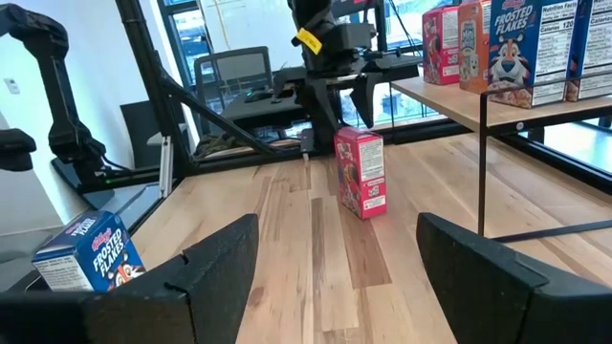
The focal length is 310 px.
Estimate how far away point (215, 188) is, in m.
0.676
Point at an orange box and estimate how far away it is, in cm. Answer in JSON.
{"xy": [474, 53], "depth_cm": 43.2}
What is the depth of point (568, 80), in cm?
32.6
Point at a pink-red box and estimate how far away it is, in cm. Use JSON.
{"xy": [360, 152], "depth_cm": 42.3}
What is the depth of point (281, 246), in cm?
43.8
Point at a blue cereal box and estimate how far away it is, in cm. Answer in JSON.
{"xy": [88, 261], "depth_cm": 28.3}
